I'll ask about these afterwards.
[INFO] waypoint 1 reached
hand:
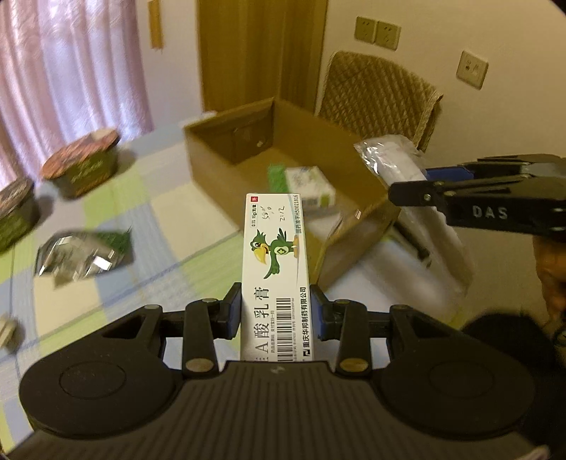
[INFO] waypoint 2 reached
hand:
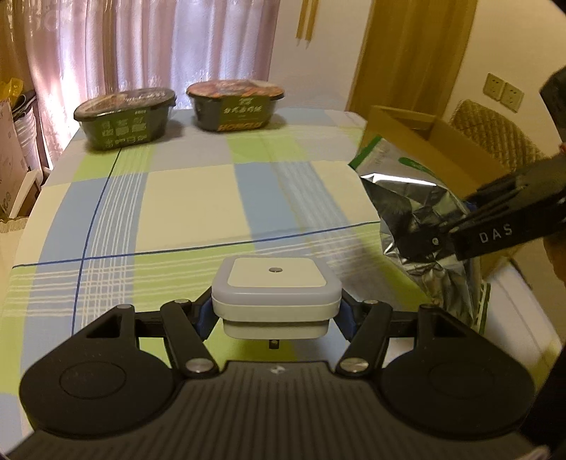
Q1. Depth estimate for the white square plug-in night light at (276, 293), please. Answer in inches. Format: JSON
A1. {"estimate_in": 4}

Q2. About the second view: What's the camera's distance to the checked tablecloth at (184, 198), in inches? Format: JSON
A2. {"estimate_in": 14}

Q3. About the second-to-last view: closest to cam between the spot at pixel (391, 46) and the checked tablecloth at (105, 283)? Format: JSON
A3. {"estimate": "checked tablecloth at (105, 283)"}

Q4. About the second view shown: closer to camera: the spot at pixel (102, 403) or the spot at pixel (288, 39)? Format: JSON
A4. {"estimate": "spot at pixel (102, 403)"}

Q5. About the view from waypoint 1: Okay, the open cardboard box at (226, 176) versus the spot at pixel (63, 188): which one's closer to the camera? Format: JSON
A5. {"estimate": "open cardboard box at (226, 176)"}

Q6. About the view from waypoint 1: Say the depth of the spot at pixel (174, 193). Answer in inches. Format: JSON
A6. {"estimate_in": 19}

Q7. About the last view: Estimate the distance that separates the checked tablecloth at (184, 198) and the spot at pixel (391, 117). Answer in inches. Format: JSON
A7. {"estimate_in": 14}

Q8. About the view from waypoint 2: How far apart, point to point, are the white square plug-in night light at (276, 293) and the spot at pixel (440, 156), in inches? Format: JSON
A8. {"estimate_in": 13}

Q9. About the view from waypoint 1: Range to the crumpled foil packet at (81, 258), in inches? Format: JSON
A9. {"estimate_in": 13}

